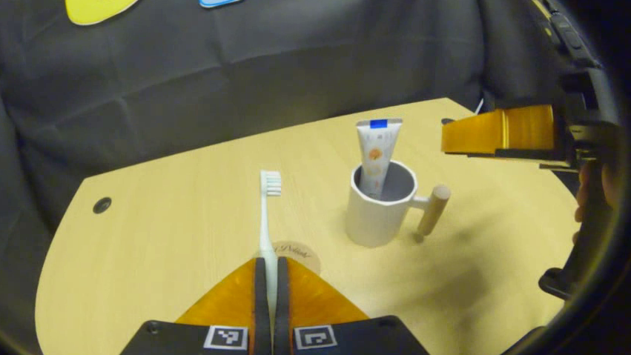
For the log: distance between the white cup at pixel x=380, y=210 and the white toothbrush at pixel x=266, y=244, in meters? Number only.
0.145
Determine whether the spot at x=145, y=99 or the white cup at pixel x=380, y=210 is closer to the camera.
white cup at pixel x=380, y=210
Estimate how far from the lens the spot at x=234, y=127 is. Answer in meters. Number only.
0.593
